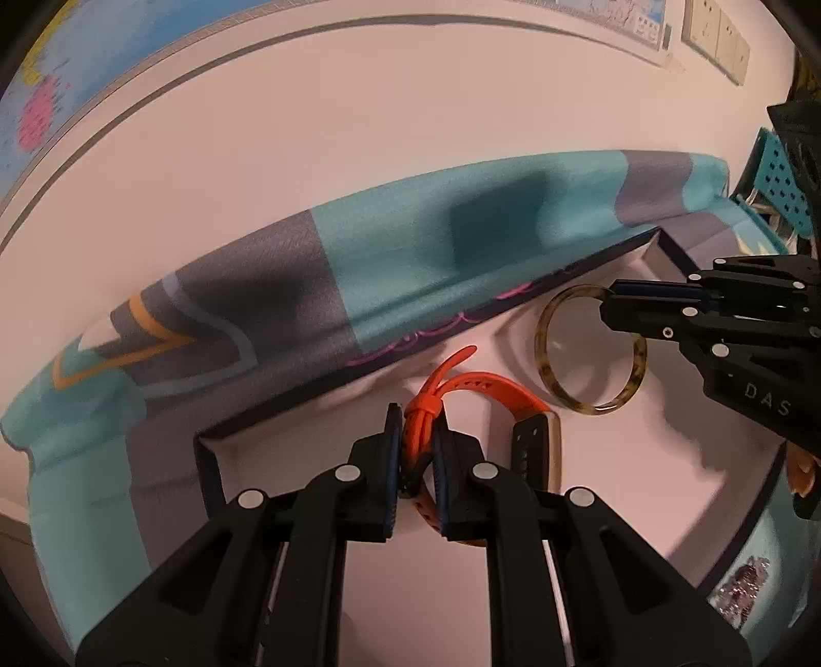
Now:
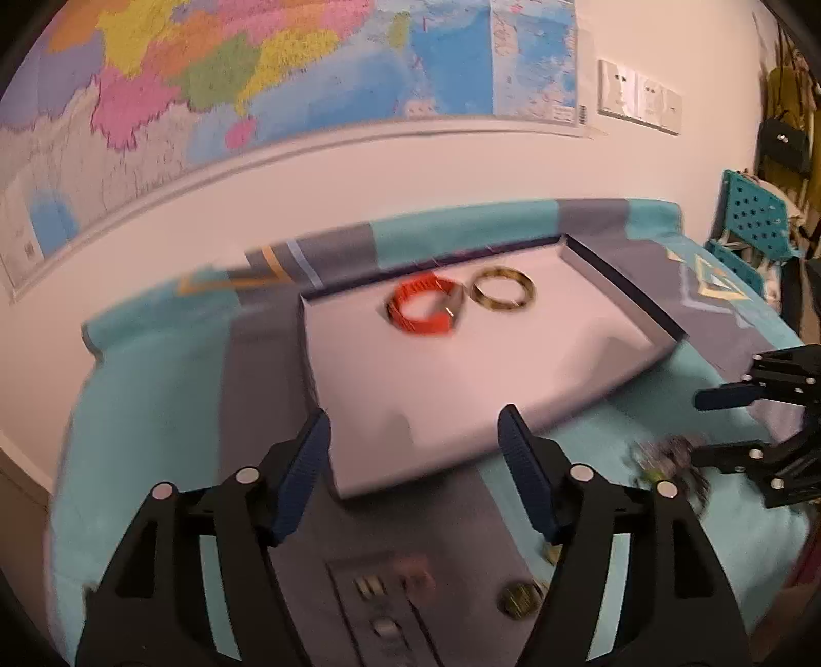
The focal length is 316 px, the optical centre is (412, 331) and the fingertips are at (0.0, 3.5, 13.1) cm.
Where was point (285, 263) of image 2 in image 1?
[169, 320]
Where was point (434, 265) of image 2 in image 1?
[459, 325]
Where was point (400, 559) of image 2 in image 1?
out of view
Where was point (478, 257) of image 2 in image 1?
[539, 294]
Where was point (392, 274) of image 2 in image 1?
[378, 358]
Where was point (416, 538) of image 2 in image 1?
out of view
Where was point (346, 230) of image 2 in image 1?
[263, 233]
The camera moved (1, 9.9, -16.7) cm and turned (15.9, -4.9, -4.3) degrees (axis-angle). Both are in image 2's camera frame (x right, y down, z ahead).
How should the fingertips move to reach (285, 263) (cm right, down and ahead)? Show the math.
Match in image 1: (169, 320)
Lens distortion: noticeable, but triangulation still works here
Corrected for the turn = (169, 320) rotated by (-15.9, 4.9, 4.3) degrees = (203, 390)
Shift in y = 390 − 263 = 127 px
Pixels from centre = 390 − 331 = 59 px
Depth = (focal length × move down − pixels from centre × move ahead) ÷ shift = (316 × 9.9 − 59 × (-16.7)) ÷ 127 = (3128.4 − (-985.3)) ÷ 127 = 4113.7 ÷ 127 = 32.4 cm
Right of the camera ≈ -14.1 cm
Down from the camera ≈ -7.4 cm
From the fingertips = (right, down, depth) − fingertips = (-14.1, -7.4, 32.4) − (0.0, 3.5, 13.1) = (-14.1, -10.9, 19.3) cm
Between the fingers? no
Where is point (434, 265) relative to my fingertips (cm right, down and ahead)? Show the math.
Match in image 1: (459, 325)
Lens distortion: small
Corrected for the turn = (459, 325) rotated by (-15.9, 4.9, 4.3) degrees = (486, 420)
Shift in y = 420 − 265 = 155 px
Pixels from centre = 420 − 331 = 89 px
Depth = (focal length × move down − pixels from centre × move ahead) ÷ shift = (316 × 9.9 − 89 × (-16.7)) ÷ 155 = (3128.4 − (-1486.3)) ÷ 155 = 4614.7 ÷ 155 = 29.8 cm
Right of the camera = (x − centre x) × depth ÷ focal length = (434 − 412) × 29.8 ÷ 316 = 2.1 cm
Down from the camera = (y − centre y) × depth ÷ focal length = (265 − 331) × 29.8 ÷ 316 = -6.2 cm
From the fingertips = (right, down, depth) − fingertips = (2.1, -6.2, 29.8) − (0.0, 3.5, 13.1) = (2.1, -9.7, 16.7) cm
Between the fingers? no
